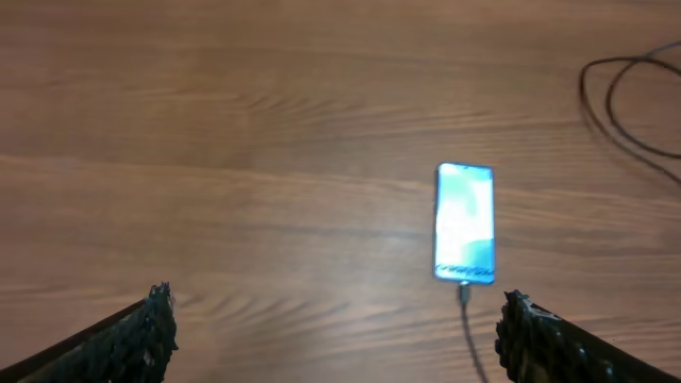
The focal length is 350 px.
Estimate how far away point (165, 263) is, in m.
0.42
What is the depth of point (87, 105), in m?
0.49
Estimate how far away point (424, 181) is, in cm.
47.5
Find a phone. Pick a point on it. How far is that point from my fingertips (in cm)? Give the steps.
Where the fingertips would meet: pixel (337, 314), depth: about 9.5 cm
Phone: pixel (465, 225), depth: about 45.1 cm
Ahead = object depth - fingertip depth = 45.1 - 9.5 = 35.6 cm
Right of the fingertips: about 16.3 cm
Down from the fingertips: about 0.9 cm
Distance = sqrt(ahead^2 + right^2 + down^2) = sqrt(35.6^2 + 16.3^2 + 0.9^2) = 39.2 cm
